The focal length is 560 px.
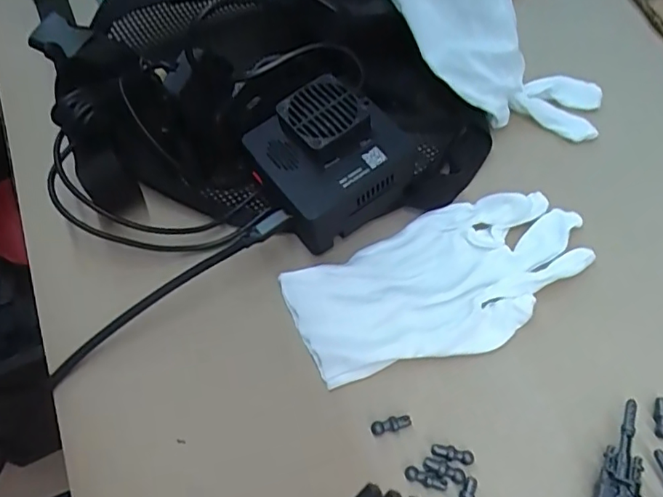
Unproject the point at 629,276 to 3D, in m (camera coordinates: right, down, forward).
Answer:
(0.182, 0.017, 0.343)

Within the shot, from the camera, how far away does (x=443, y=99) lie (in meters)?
0.39

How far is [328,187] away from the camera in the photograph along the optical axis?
30.7 centimetres

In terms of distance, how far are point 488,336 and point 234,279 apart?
148 millimetres

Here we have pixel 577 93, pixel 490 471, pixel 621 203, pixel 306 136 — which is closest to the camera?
pixel 490 471

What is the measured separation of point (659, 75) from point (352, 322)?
328 millimetres

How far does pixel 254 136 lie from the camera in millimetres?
337

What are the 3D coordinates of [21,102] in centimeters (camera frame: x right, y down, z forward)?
(-18.4, -8.7, 33.3)

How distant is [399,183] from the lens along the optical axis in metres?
0.34

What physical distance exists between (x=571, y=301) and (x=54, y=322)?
1.100ft

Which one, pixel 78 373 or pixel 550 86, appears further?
pixel 550 86

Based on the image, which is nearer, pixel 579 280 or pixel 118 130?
pixel 118 130

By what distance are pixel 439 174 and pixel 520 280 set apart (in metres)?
0.09

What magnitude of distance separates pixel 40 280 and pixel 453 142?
11.31 inches

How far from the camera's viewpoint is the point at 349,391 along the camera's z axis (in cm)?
29.7

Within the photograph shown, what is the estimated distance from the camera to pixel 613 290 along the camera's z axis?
0.34 meters

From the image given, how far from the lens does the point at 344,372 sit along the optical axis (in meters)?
0.30

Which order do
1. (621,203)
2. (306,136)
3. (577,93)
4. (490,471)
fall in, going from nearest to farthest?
(490,471) < (306,136) < (621,203) < (577,93)

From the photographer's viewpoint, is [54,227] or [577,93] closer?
[54,227]

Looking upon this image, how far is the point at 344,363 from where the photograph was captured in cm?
29.6

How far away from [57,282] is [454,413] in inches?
10.05

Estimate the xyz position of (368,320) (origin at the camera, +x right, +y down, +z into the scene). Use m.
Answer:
(0.021, 0.040, 0.309)

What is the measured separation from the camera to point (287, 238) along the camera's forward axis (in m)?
0.34
